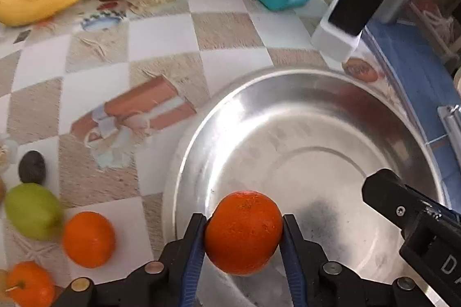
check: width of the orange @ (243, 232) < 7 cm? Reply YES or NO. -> YES.
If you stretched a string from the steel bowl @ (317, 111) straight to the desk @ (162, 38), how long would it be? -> 161 mm.
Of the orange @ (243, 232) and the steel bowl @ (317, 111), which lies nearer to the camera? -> The orange.
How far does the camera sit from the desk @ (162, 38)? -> 217 mm.
